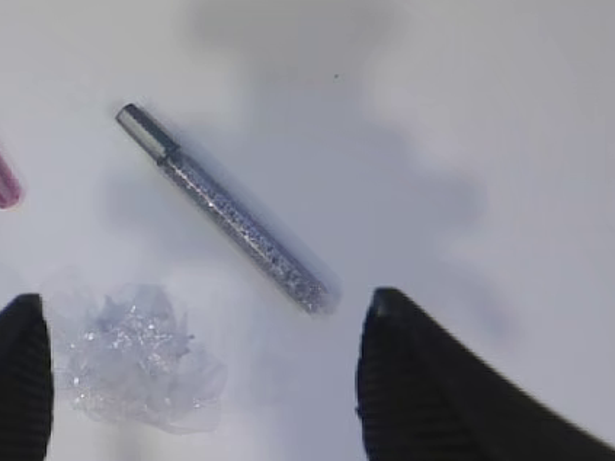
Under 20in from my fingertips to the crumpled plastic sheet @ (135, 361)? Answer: yep
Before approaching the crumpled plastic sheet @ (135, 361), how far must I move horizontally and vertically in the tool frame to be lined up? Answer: 1.1in left / 5.5in down
